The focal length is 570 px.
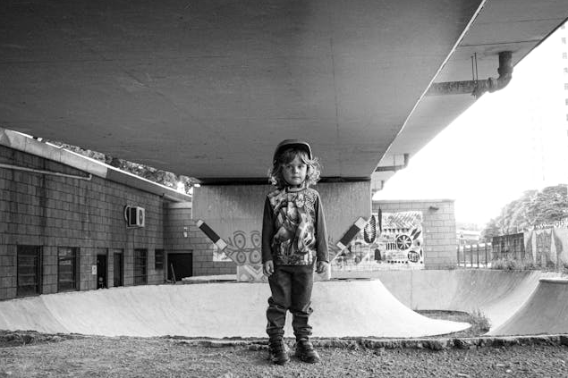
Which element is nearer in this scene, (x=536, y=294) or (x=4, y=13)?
(x=4, y=13)

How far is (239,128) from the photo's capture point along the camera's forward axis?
10.8 metres

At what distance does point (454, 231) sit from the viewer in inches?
1083

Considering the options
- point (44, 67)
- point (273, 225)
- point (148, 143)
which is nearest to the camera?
point (273, 225)

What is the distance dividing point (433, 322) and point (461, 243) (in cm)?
6132

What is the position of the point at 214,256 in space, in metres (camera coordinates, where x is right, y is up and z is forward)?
(-3.30, -3.18, 27.15)

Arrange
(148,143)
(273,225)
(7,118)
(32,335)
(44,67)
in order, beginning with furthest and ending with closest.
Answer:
1. (148,143)
2. (7,118)
3. (44,67)
4. (32,335)
5. (273,225)

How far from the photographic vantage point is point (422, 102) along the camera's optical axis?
44.7 ft

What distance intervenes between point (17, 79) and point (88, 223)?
10.9m

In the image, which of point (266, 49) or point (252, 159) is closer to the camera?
point (266, 49)

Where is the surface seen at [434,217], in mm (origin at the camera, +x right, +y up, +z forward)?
(7271, -1385, 27739)

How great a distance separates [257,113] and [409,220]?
63.2 feet

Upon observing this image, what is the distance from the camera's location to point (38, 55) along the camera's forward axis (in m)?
6.83

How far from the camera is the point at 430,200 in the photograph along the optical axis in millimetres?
27739

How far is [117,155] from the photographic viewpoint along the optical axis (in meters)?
13.3

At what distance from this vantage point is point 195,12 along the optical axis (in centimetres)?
562

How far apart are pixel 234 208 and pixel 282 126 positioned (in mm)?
7540

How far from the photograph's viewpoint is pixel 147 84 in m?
8.00

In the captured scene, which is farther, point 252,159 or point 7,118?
point 252,159

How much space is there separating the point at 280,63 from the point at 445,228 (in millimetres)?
22104

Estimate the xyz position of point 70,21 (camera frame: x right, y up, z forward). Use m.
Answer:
(-2.16, 1.70, 5.78)

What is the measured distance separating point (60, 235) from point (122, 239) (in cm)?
495

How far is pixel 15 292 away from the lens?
45.4ft
